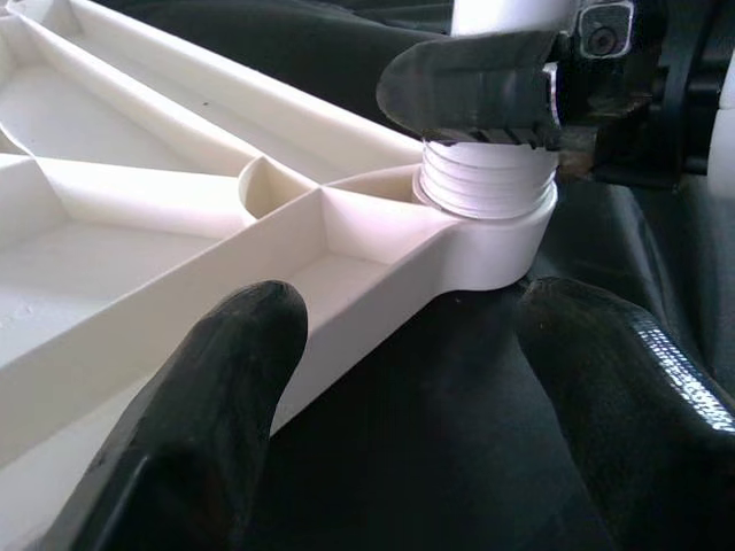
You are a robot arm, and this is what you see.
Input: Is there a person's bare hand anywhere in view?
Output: No, none is visible.
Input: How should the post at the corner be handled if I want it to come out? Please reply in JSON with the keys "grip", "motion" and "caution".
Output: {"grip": "hold the post firmly around its smooth part, above the threads", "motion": "turn it about its own axis to unscrew it, rather than pulling straight out", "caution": "keep it aligned with the socket and steady the ribbed piece so the threads aren't damaged"}
Input: Tell me how far into the scene the corner socket seen at 487,225 sits, measured from the camera. Answer in millimetres.
Output: 143 mm
Input: Is distance camera to the spot at 136,424 smaller than 30 mm? (Y/N)
Output: N
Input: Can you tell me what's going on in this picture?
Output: A white plastic piece with raised ribs lies on a black surface, with a white threaded post at its rounded corner held by a dark gripper, while two black gripper fingers reach in from the bottom.
Input: For this image, determine the depth of the spot at 439,178. Answer in millimetres.
Output: 136 mm
